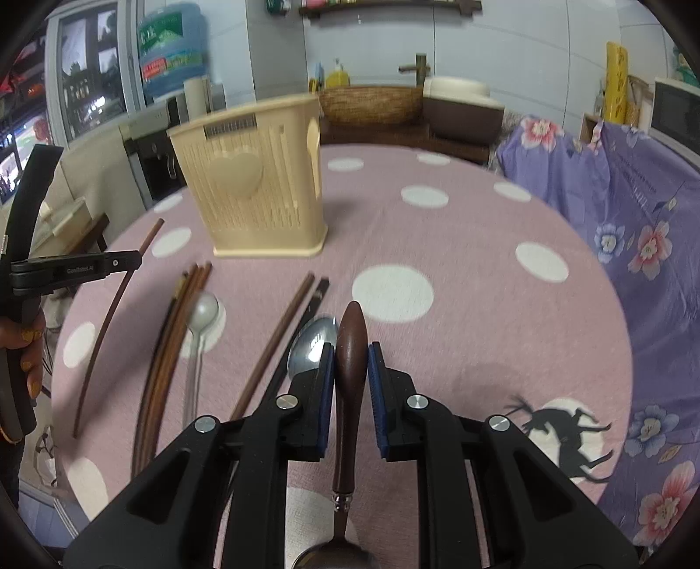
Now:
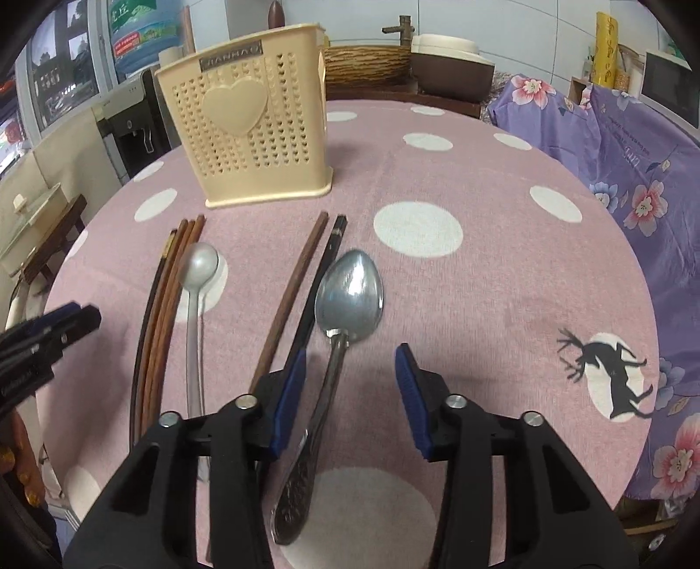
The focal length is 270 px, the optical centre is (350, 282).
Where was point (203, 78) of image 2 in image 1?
[208, 144]
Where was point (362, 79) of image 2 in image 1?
[376, 121]
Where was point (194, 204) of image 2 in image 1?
[205, 248]
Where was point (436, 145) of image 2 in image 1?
[431, 201]
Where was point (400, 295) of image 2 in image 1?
hidden
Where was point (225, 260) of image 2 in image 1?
[224, 309]
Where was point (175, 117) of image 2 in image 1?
[186, 175]
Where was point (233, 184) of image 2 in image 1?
[237, 238]
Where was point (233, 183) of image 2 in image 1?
[237, 237]
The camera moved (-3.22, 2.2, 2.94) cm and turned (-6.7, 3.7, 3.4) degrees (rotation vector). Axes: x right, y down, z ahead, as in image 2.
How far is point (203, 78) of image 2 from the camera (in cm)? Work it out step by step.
In image 1: (208, 144)
Lens distortion: too large to triangulate
Depth by eye ≈ 13.9 cm
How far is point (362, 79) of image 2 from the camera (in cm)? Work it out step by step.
In image 1: (376, 121)
Lens distortion: too large to triangulate
Depth by eye ≈ 63.0 cm
